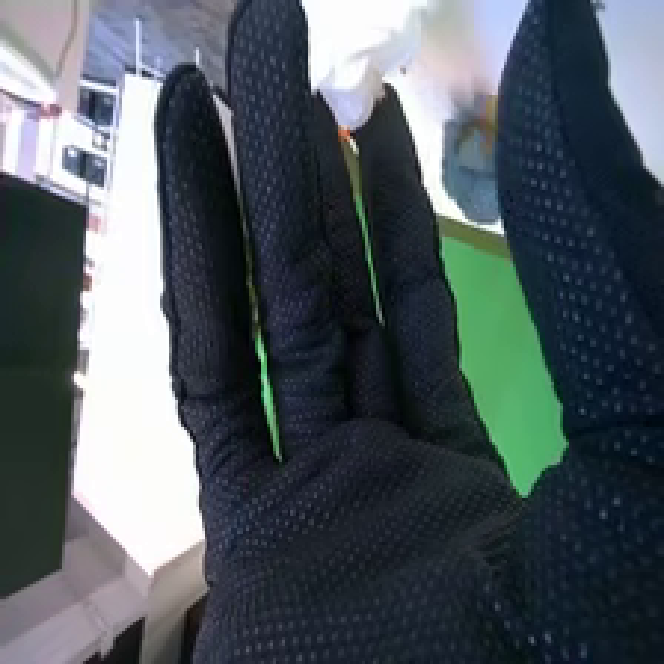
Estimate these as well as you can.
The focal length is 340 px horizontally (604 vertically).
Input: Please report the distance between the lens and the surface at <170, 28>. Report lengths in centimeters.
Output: Its depth is about 231.8 cm.
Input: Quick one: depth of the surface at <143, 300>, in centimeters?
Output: The depth is 301.7 cm.
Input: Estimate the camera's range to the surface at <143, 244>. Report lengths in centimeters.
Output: I'd say 302.1 cm.
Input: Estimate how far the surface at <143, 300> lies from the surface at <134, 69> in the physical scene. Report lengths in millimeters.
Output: About 1183 mm.
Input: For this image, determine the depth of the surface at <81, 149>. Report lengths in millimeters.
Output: It's about 3970 mm away.
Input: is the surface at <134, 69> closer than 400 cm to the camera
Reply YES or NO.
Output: YES
